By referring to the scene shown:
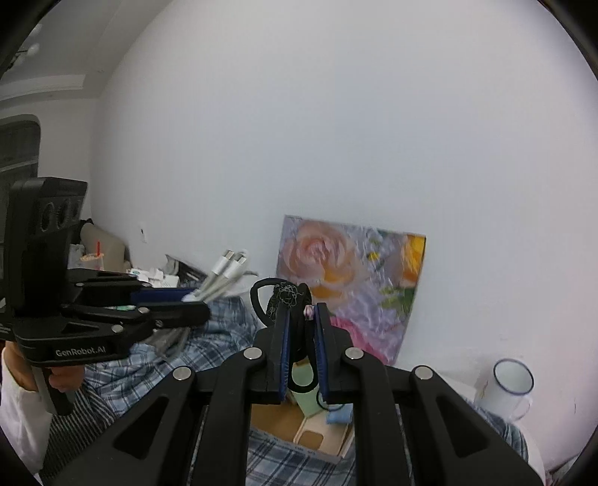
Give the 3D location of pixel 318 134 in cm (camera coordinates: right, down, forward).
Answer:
(4.1, -23.8, 43.0)

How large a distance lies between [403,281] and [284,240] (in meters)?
0.26

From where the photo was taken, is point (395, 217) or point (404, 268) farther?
point (395, 217)

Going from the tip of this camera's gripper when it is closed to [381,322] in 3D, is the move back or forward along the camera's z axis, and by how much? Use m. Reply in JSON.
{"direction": "forward", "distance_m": 0.246}

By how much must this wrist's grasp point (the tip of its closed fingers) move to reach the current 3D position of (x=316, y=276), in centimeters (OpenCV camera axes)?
(3.3, 1.5, 32.0)

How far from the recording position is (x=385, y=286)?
0.38 meters

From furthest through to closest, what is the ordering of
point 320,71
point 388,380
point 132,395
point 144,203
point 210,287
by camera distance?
point 144,203 → point 320,71 → point 132,395 → point 210,287 → point 388,380

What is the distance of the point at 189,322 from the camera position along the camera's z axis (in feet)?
0.45

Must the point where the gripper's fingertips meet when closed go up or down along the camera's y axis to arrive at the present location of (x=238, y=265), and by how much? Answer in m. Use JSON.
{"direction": "up", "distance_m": 0.026}

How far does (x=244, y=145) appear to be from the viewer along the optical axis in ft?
1.74

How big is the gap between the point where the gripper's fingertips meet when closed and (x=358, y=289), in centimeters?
29.5

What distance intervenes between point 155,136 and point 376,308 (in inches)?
40.10

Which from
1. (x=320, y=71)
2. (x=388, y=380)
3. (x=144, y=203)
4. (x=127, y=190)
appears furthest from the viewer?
(x=127, y=190)

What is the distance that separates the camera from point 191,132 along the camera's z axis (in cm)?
62.7

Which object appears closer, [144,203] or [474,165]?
[474,165]

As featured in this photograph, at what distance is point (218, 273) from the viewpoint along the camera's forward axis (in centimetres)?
15.5

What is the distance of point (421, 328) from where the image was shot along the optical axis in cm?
39.6

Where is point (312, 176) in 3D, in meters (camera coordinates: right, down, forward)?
(0.027, -0.151, 0.457)

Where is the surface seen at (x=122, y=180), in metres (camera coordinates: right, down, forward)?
(-1.036, -0.404, 1.003)

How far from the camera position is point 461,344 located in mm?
354

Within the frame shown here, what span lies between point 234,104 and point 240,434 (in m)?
0.68

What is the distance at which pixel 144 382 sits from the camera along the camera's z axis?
317 millimetres

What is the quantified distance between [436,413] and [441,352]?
460 mm

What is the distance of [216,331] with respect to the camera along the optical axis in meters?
0.49

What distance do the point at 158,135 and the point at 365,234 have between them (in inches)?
35.36

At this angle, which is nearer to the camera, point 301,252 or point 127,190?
point 301,252

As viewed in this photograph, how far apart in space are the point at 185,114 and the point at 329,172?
0.59 metres
